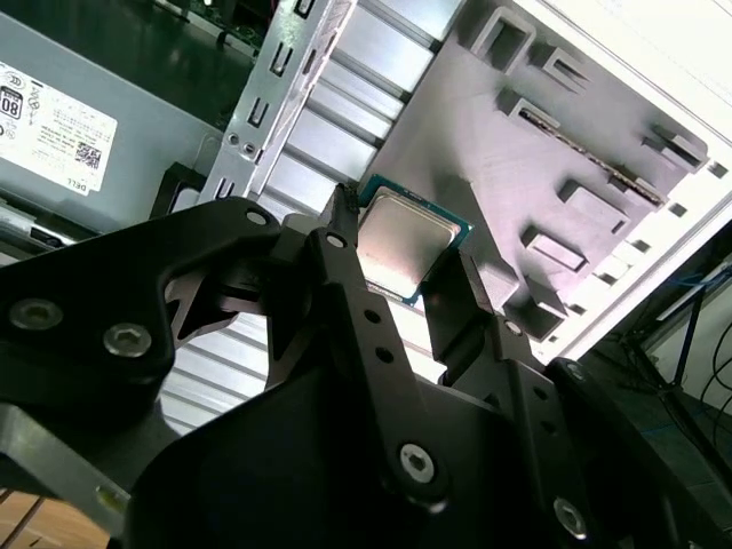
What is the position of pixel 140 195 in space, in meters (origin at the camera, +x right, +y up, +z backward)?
(-0.105, 0.035, -0.210)

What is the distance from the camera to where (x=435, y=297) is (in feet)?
0.504

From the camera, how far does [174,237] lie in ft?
0.302

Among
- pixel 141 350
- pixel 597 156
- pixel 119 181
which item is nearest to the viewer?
pixel 141 350

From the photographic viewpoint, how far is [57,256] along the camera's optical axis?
7.5 cm

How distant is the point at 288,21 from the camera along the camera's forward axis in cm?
15.9

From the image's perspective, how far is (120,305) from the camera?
0.235ft

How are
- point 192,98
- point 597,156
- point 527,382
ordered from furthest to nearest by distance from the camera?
1. point 597,156
2. point 192,98
3. point 527,382

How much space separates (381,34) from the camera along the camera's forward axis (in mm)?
314

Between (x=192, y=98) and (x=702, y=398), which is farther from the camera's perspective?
(x=702, y=398)

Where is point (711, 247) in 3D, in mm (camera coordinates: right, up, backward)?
(980, 65, -1264)

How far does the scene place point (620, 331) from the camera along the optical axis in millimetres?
1438

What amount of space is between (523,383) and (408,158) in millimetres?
280

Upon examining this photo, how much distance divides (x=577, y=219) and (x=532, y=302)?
88 millimetres

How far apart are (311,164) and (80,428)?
32.0 cm

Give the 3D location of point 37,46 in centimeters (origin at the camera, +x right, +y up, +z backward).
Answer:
(-13.1, 9.0, -17.9)

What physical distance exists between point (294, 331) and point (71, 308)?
0.051m

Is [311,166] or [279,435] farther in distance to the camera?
[311,166]

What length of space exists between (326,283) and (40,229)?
0.605ft

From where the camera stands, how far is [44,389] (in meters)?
0.061

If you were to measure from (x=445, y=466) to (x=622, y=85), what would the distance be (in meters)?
0.347

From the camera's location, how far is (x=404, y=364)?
82 millimetres

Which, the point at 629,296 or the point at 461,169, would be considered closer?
the point at 461,169
